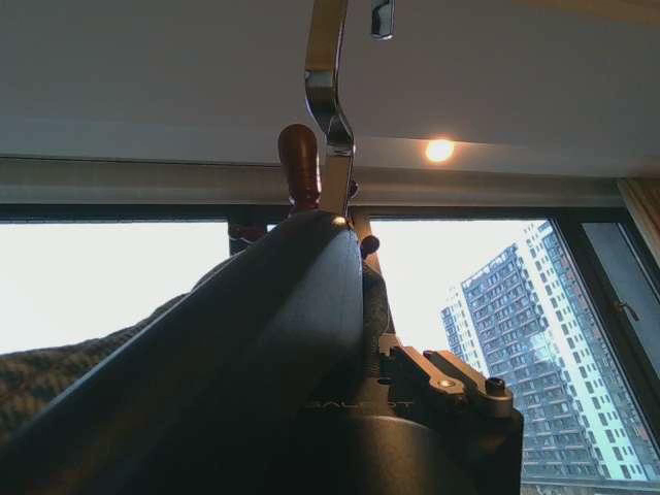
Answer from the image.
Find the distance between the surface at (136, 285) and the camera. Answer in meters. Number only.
1.33

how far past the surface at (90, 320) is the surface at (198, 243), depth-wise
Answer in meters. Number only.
0.19

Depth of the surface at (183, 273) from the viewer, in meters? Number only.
1.38

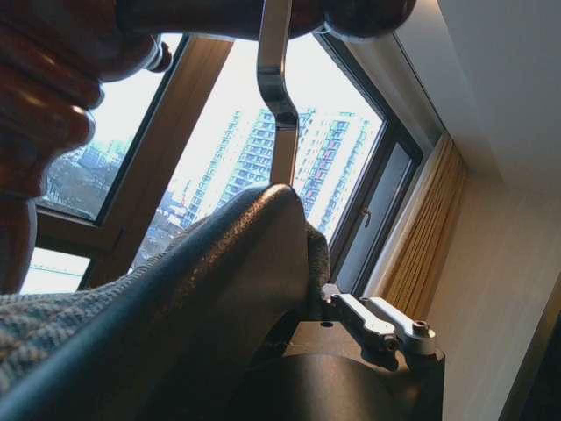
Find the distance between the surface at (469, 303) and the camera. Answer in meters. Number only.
2.17

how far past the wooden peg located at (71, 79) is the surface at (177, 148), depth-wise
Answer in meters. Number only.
1.19

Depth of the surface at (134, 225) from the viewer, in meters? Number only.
1.32

